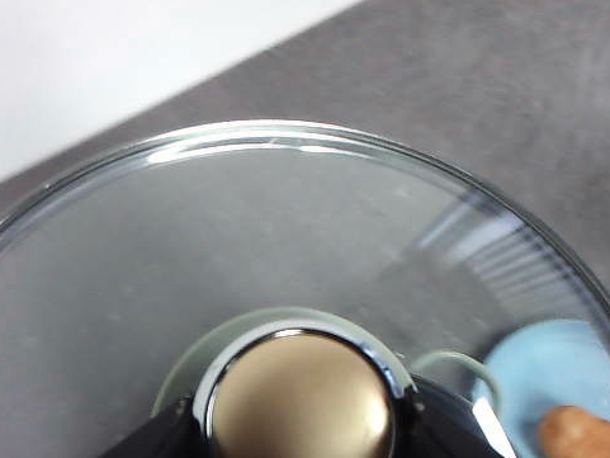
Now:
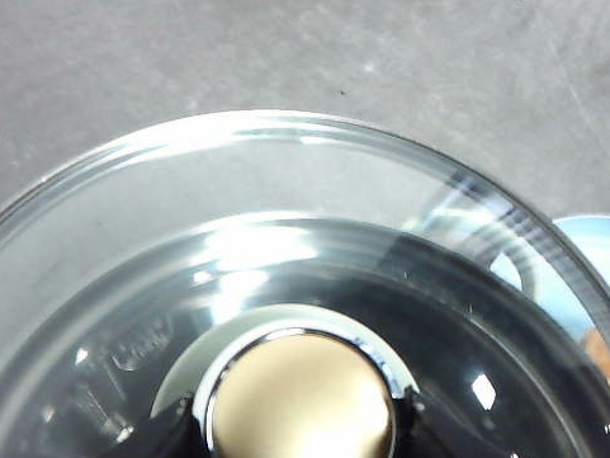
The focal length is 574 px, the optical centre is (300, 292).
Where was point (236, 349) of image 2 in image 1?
moved
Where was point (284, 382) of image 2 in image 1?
moved
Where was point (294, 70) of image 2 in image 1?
[346, 191]
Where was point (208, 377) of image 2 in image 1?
moved
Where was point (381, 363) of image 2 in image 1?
moved
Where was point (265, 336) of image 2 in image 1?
moved
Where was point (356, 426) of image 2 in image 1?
moved
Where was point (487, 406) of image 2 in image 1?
out of view
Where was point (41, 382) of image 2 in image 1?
out of view
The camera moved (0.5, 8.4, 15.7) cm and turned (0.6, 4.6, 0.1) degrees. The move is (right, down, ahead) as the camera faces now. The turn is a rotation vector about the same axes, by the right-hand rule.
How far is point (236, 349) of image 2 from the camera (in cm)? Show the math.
Match in image 1: it moved, so can't triangulate
Estimated depth ≈ 11.8 cm
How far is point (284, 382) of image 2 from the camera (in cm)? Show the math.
Match in image 1: it moved, so can't triangulate
Estimated depth ≈ 11.4 cm
